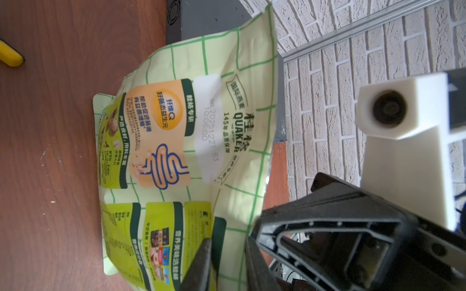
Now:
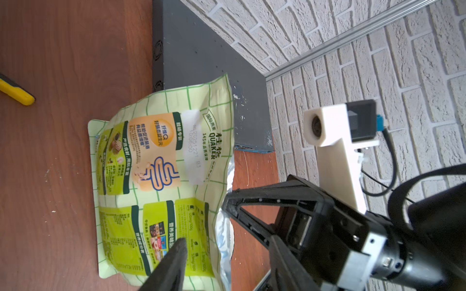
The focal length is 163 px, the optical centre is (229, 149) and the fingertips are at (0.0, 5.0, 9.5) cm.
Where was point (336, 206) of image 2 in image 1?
[422, 228]
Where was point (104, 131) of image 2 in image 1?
[108, 107]
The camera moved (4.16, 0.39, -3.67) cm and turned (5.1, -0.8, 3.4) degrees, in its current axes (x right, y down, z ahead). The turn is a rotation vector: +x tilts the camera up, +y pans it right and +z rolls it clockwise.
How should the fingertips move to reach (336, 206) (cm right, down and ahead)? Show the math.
Same point in image 1: (422, 228)
Lens distortion: small
Without the rotation = (422, 228) rotated by (-5.1, 0.8, -3.4) degrees = (442, 236)
Shift in x = 442 − 336 = 106 px
Pixels from centre = 442 − 229 = 213 px
Depth = (focal length × move right − pixels from centre × move ahead) ÷ shift = (163 × 4.16 − 213 × (-3.67)) ÷ 106 = (678.08 − (-781.71)) ÷ 106 = 1459.79 ÷ 106 = 13.8 cm
Right of the camera ≈ 9.0 cm
Down from the camera ≈ 4.5 cm
Offset = (right, down, depth) − fingertips = (9.0, 4.5, 13.8) − (0.0, 5.0, 9.5) = (9.0, -0.5, 4.3) cm
Between the fingers? no
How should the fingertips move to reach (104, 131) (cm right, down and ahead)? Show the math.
Same point in image 1: (108, 107)
Lens distortion: small
Without the rotation = (108, 107) rotated by (-5.1, 0.8, -3.4) degrees = (112, 129)
Shift in x = 112 − 104 = 8 px, too small to triangulate
Depth ≈ 22.1 cm
Right of the camera = (x − centre x) × depth ÷ focal length = (104 − 229) × 22.1 ÷ 163 = -16.9 cm
Down from the camera = (y − centre y) × depth ÷ focal length = (131 − 149) × 22.1 ÷ 163 = -2.4 cm
Offset = (right, down, depth) − fingertips = (-16.9, -2.4, 22.1) − (0.0, 5.0, 9.5) = (-16.9, -7.4, 12.6) cm
Between the fingers? no
